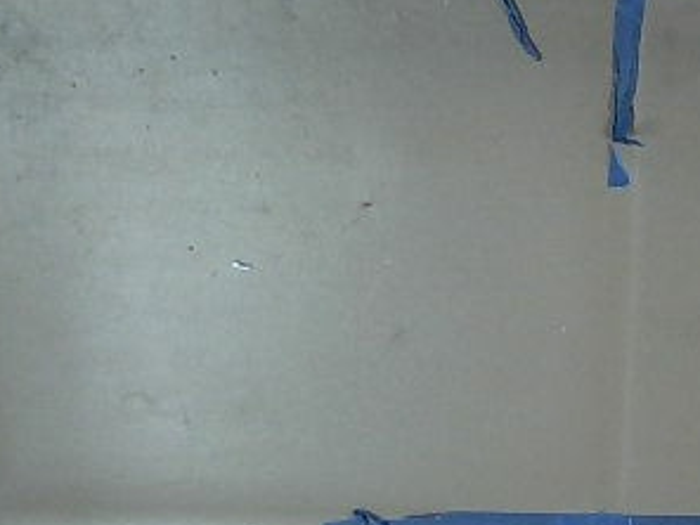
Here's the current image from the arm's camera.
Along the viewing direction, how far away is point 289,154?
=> 40.6 centimeters
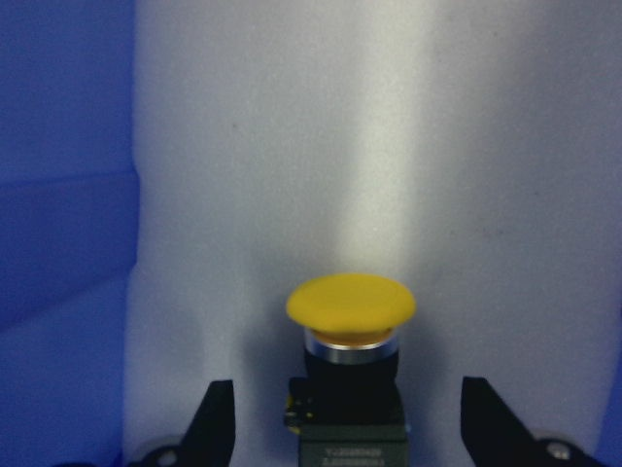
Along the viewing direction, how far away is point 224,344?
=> 16.4 centimeters
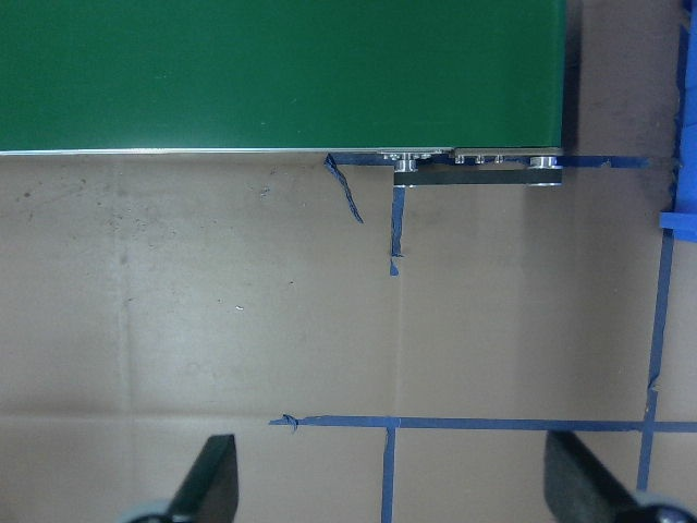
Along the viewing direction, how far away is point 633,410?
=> 46.4 centimeters
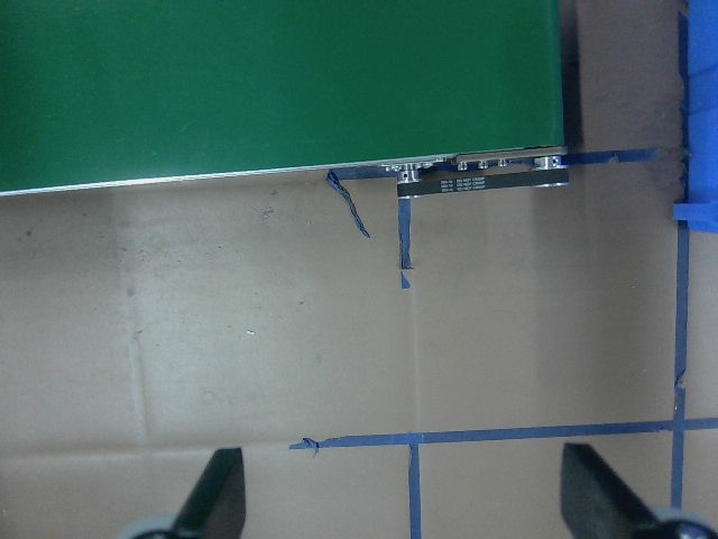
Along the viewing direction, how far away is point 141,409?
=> 47.4 centimeters
